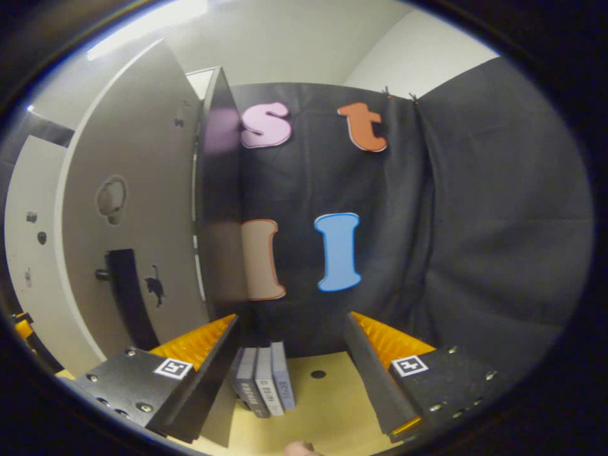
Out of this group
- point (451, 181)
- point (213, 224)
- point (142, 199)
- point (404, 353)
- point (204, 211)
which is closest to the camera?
point (404, 353)

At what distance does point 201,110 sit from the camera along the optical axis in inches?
12.90

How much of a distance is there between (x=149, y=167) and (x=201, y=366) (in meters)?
0.258

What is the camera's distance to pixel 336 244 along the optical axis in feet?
2.400

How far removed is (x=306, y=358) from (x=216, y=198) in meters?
0.795

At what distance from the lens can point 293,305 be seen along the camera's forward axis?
711 millimetres

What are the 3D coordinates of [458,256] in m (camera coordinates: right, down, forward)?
(0.619, 0.120, 0.632)

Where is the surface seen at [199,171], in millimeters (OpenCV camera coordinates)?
(-187, -118, 320)

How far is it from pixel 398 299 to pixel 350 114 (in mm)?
927

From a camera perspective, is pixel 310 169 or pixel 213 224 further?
pixel 310 169

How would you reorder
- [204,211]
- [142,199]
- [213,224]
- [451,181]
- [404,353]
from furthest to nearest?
[451,181], [213,224], [204,211], [142,199], [404,353]

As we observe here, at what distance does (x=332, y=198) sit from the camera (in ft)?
2.387

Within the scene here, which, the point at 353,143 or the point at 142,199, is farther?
the point at 353,143

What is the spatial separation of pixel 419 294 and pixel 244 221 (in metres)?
0.838

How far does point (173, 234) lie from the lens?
0.857ft

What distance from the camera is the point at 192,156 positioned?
12.62 inches

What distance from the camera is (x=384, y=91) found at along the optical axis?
778 mm

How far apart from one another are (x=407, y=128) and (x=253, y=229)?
85.8 centimetres

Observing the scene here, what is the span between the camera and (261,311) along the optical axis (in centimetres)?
68.9

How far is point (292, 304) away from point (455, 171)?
897 millimetres

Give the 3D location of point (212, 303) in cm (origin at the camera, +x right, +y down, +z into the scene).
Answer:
(-16.5, 15.4, 31.9)

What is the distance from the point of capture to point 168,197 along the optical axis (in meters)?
0.248
